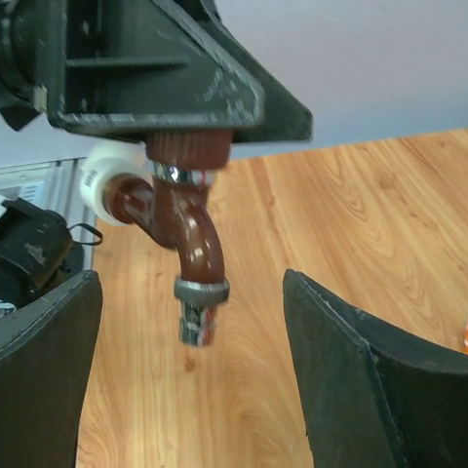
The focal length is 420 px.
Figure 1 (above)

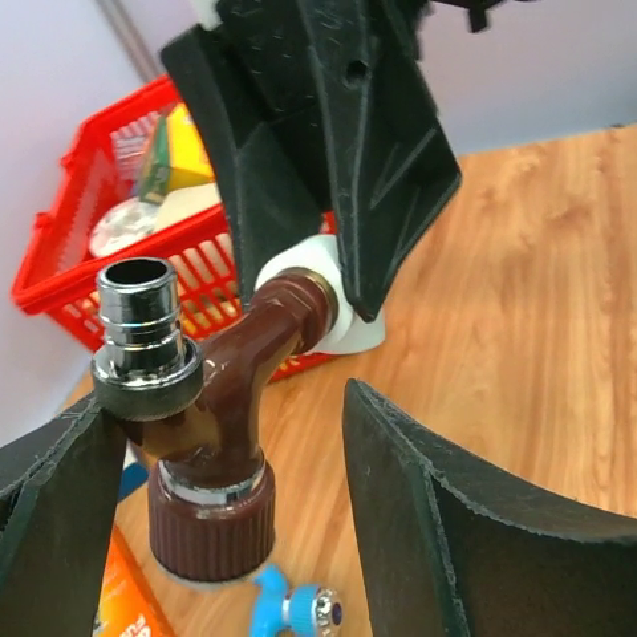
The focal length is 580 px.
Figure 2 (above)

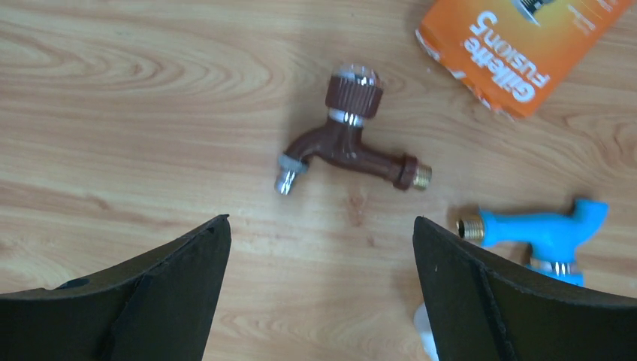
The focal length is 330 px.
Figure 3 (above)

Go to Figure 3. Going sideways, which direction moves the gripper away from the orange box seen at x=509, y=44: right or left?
left
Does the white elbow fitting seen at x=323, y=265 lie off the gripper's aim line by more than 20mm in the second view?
Yes.
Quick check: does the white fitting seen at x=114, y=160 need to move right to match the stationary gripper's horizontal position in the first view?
Yes.
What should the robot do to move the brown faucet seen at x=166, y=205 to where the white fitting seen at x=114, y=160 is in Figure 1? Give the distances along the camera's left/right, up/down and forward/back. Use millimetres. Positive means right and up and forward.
(-32, +28, +53)
